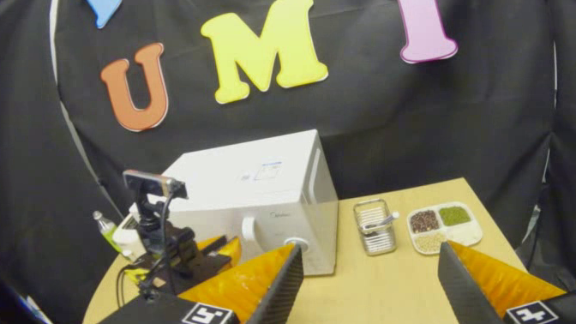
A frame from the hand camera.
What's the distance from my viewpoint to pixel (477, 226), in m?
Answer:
0.489 meters.
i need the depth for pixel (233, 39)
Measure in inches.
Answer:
30.0 inches.
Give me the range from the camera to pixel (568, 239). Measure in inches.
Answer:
23.5 inches.
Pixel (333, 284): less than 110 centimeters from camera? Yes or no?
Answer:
Yes.
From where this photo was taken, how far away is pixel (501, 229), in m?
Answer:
0.858 meters.
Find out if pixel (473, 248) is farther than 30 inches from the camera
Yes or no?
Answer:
No.
